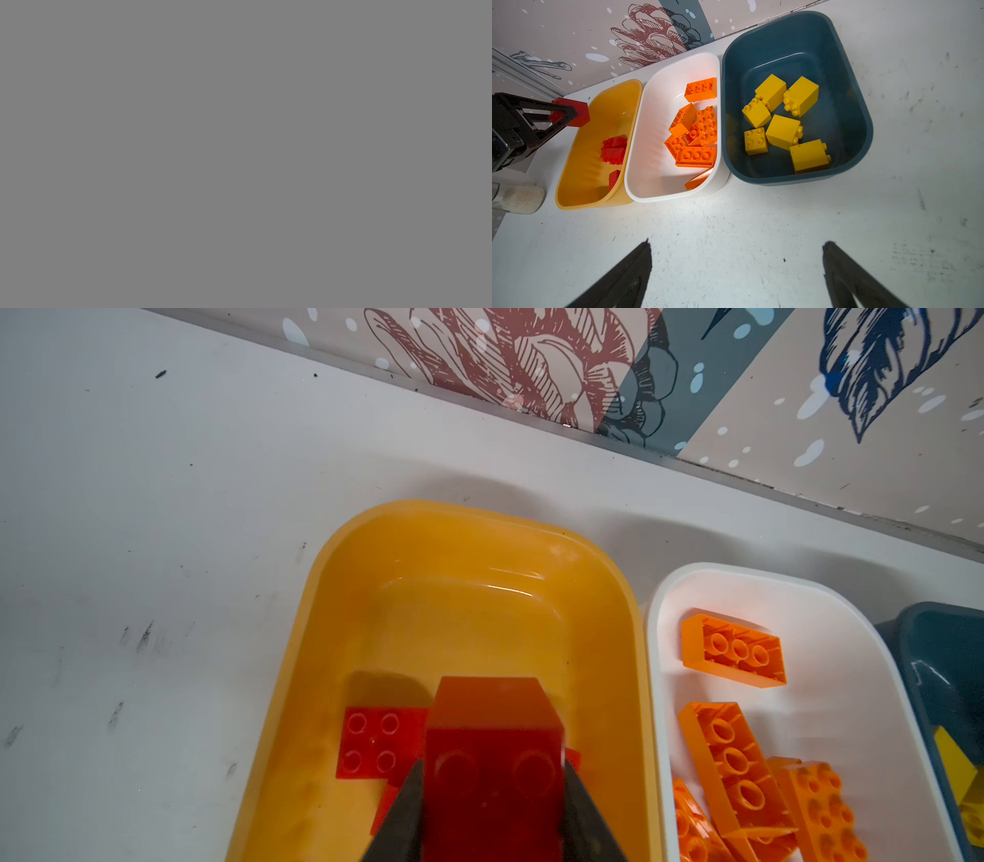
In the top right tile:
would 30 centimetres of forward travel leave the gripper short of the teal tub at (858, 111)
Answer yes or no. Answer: no
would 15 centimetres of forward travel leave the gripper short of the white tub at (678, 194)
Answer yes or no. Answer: no
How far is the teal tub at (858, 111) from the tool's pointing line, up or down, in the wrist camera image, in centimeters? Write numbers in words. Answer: four centimetres up
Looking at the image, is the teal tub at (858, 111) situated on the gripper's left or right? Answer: right
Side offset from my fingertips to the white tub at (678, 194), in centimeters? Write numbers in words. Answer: seven centimetres left
